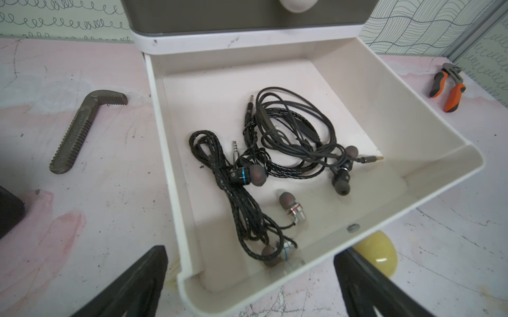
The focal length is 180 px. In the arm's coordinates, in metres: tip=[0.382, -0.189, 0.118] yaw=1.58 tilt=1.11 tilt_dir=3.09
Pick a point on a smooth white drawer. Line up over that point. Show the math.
Smooth white drawer: at (412, 137)
Going straight down, the gripper lands at: (248, 257)
Offset right in the picture ~ 0.139 m
Offset up in the picture ~ 0.085 m
Picture right, in the arm's axes = (cos(yaw), sin(yaw)) = (cos(1.58), sin(1.58)) = (-0.009, 1.000)
Picture up, in the arm's axes = (-sin(yaw), cos(yaw)) = (-1.000, -0.009)
Move = offset right * picture right + offset up * picture up = 0.139 * (-0.009, 1.000) + 0.085 * (-1.000, -0.009) = (-0.086, 0.138) m
Target = tip + move = (0.382, -0.189) + (-0.086, 0.138) = (0.296, -0.051) m
Length of the move = sqrt((-0.086)**2 + 0.138**2) = 0.163 m
Lined up already (within 0.02 m)? 0.163 >= 0.02, so no
